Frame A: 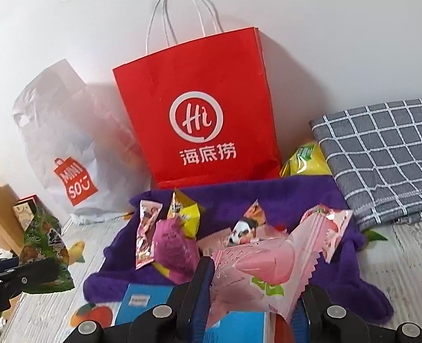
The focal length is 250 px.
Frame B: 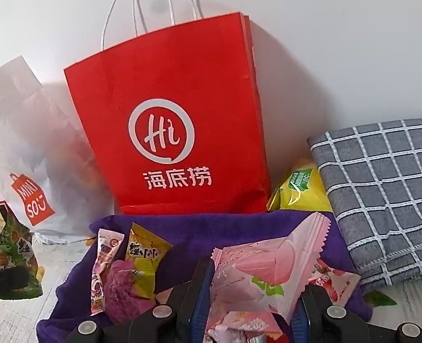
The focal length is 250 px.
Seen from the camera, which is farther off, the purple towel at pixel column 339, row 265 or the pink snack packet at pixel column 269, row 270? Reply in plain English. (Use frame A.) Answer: The purple towel is the more distant one.
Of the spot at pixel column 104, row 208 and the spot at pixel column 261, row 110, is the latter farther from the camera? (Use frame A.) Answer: no
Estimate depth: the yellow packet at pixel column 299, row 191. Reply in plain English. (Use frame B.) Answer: The yellow packet at pixel column 299, row 191 sits about 31.1 cm away.
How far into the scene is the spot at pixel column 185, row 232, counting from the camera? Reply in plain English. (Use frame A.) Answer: Around 29.9 cm.
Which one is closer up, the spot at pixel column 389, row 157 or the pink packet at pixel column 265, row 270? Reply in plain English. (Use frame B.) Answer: That would be the pink packet at pixel column 265, row 270.
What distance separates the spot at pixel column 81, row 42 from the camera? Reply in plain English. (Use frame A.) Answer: I'd estimate 43.7 cm.
